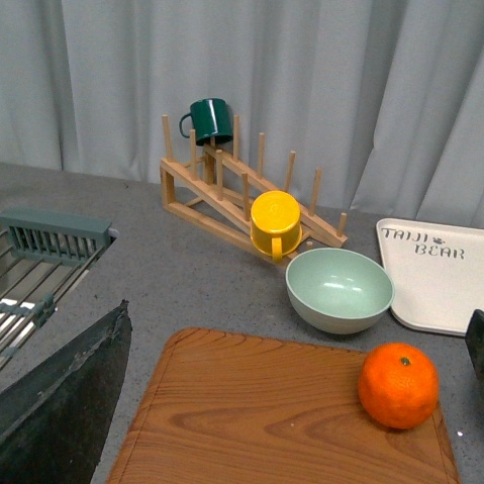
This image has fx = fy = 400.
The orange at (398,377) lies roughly 30.2 centimeters from the fingertips.
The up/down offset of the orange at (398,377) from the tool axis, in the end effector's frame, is 21.6 centimeters down.
